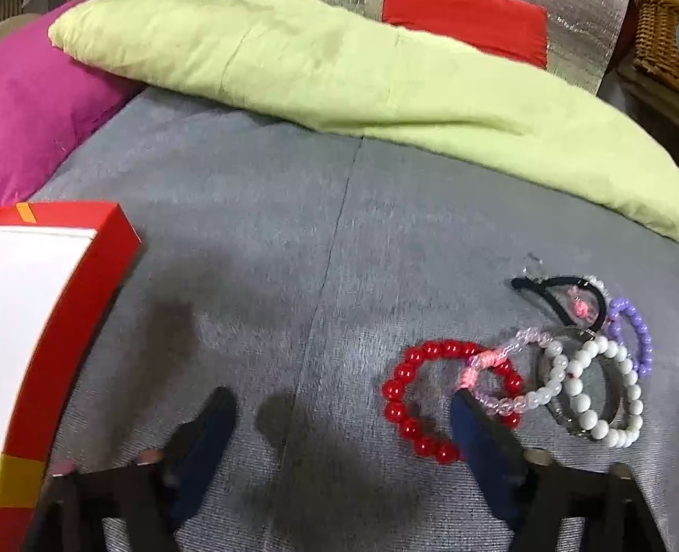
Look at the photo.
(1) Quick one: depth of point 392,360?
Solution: Approximately 139 mm.
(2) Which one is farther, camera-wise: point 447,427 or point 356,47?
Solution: It would be point 356,47.
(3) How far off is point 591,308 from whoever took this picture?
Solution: The camera is 166 mm from point 591,308.
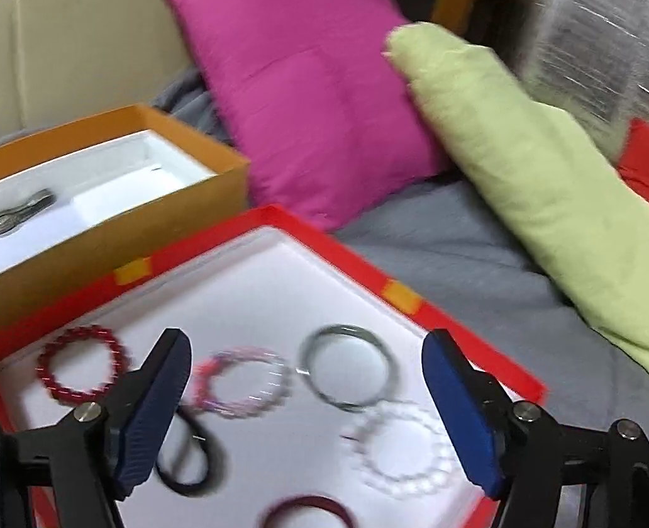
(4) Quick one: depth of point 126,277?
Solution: Approximately 244 mm.
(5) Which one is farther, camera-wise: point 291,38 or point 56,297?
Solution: It would be point 291,38.
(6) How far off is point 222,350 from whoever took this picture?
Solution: The camera is 241 mm from point 222,350.
